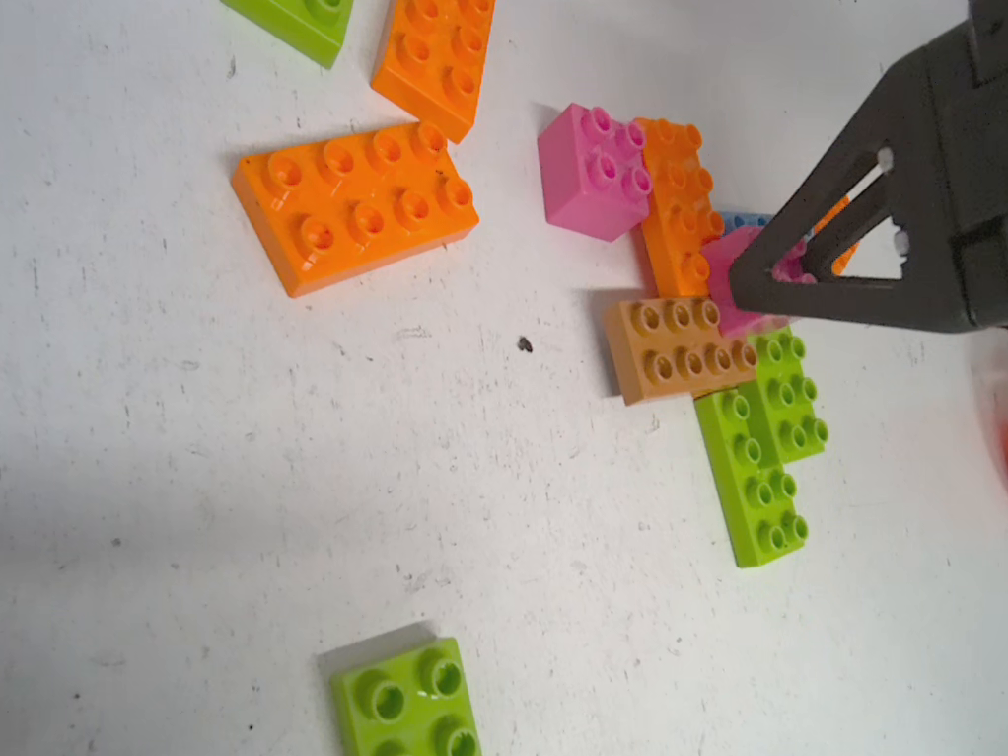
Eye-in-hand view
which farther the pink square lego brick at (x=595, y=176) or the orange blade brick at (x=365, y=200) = the pink square lego brick
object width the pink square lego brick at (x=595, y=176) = 3.5 centimetres
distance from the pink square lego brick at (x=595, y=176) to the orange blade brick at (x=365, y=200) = 8.2 centimetres
